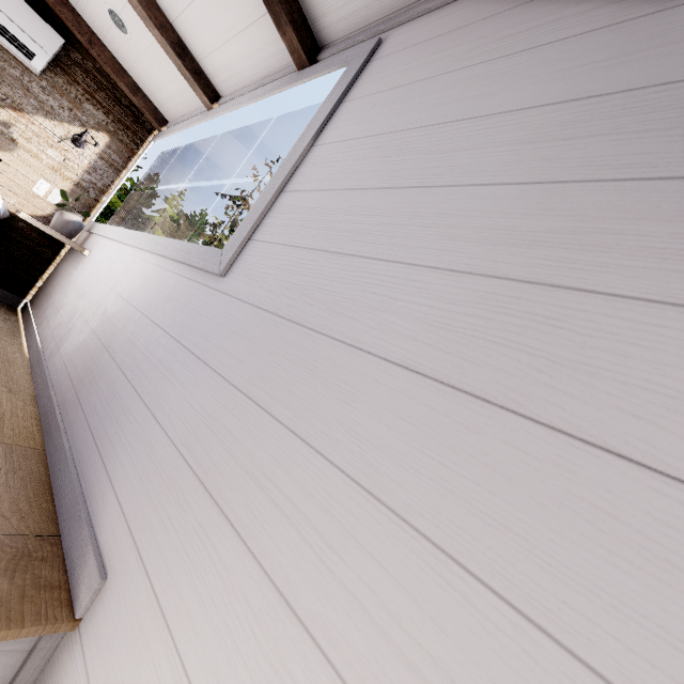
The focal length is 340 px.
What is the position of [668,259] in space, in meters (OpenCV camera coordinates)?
(0.46, -0.12, 0.48)

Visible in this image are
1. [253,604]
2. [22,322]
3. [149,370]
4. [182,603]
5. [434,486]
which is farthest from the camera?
[22,322]

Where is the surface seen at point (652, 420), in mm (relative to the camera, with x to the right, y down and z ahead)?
(378, 96, 416)

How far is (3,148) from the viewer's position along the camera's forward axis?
2783mm

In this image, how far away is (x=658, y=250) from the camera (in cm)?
50

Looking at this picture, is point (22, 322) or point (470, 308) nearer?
point (470, 308)

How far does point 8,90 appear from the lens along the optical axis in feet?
8.91

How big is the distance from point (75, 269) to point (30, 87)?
160cm

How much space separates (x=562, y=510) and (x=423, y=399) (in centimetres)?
24

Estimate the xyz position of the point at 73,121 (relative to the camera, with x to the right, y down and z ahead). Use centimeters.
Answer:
(-237, -195, 302)

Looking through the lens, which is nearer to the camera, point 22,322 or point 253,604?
point 253,604

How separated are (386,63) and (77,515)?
1.83m

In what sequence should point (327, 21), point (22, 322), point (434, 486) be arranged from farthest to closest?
point (22, 322) > point (327, 21) > point (434, 486)

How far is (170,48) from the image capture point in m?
2.22

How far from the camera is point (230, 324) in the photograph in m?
1.05

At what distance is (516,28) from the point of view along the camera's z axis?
0.93 m

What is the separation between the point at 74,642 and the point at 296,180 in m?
1.44

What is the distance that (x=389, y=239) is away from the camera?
2.70 ft

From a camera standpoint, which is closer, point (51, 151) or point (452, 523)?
point (452, 523)

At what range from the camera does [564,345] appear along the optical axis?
0.51 metres

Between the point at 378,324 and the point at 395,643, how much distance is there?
514 millimetres

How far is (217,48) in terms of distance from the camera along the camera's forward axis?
6.98 ft

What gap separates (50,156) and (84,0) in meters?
1.20
